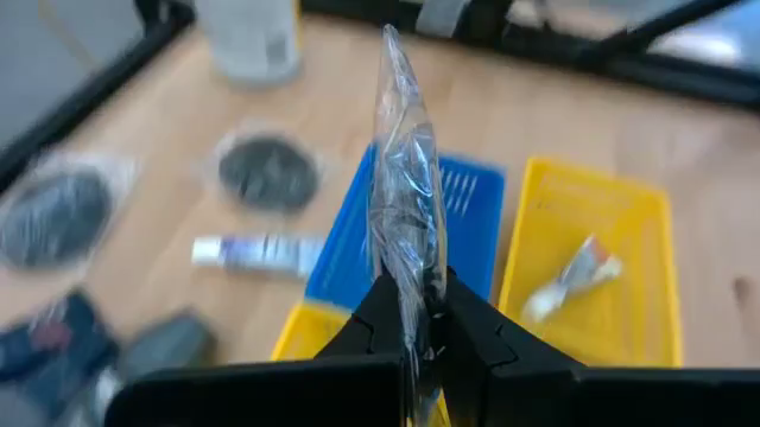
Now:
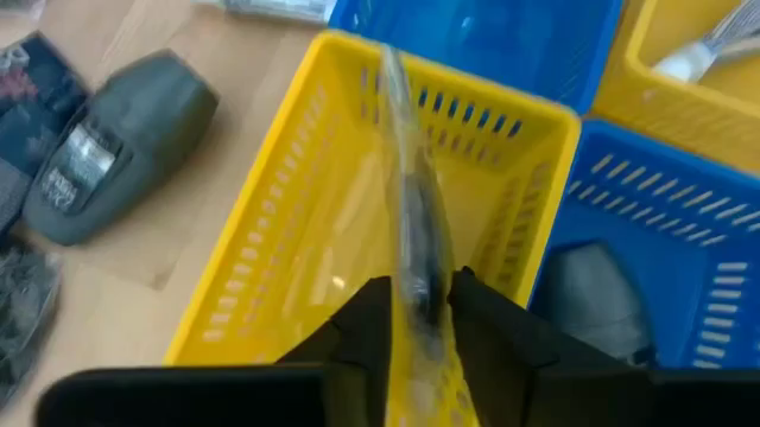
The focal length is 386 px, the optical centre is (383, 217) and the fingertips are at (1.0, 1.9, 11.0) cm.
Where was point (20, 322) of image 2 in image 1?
out of view
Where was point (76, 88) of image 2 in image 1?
[107, 336]
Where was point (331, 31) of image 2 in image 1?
[307, 302]
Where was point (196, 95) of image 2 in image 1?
[203, 340]
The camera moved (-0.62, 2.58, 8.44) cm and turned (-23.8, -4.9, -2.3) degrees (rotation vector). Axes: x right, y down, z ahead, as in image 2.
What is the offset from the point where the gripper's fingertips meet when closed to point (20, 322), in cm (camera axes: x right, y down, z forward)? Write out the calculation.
In image 1: out of view, so can't triangulate
Depth ≈ 18.2 cm
Right of the camera ≈ -17.3 cm
Down from the camera ≈ 5.0 cm
From the fingertips = (right, down, depth) − fingertips = (-17.3, 5.0, 18.2) − (1.0, 1.9, 11.0) = (-18.3, 3.1, 7.2) cm
Would closing now pinch that exact spot? no
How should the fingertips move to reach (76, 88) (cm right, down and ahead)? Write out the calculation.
In image 1: (107, 336)
Lens distortion: small
With the camera's turn undone = (107, 336) rotated by (23.8, 4.9, 2.3) degrees = (161, 160)
Disparity in x = 161 − 76 = 85 px
Pixels from centre = 161 − 383 = -222 px
Depth = (focal length × move right − pixels from centre × move ahead) / disparity = (386 × (-0.62) − (-222) × 8.44) / 85 = (-239.32 − (-1873.68)) / 85 = 1634.36 / 85 = 19.2 cm
Right of the camera ≈ -15.5 cm
Down from the camera ≈ -6.5 cm
From the fingertips = (right, down, depth) − fingertips = (-15.5, -6.5, 19.2) − (1.0, 1.9, 11.0) = (-16.5, -8.4, 8.2) cm
Would closing now pinch that exact spot? no
